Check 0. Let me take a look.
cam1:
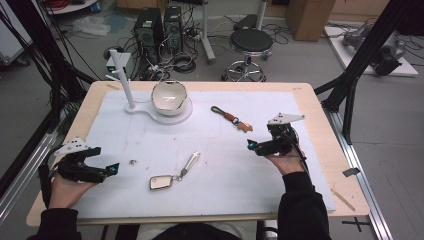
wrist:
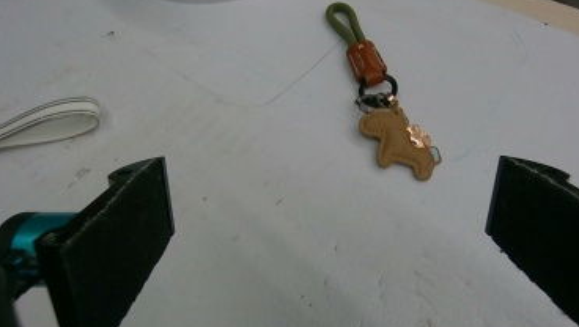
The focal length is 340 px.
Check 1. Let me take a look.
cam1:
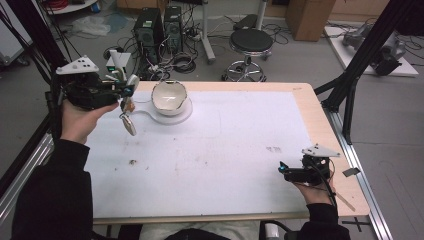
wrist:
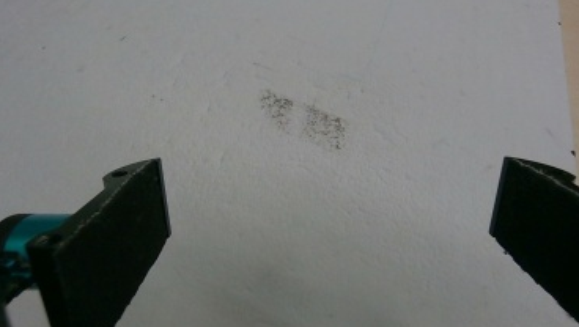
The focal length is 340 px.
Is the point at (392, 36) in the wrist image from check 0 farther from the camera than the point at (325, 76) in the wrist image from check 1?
yep
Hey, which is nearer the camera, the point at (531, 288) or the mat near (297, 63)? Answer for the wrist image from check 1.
the point at (531, 288)
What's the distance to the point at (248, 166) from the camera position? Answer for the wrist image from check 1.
around 16.8 cm
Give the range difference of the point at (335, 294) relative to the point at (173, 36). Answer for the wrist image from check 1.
around -7.5 cm
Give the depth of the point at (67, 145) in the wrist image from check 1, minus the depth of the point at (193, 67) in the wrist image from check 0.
-10.3 cm
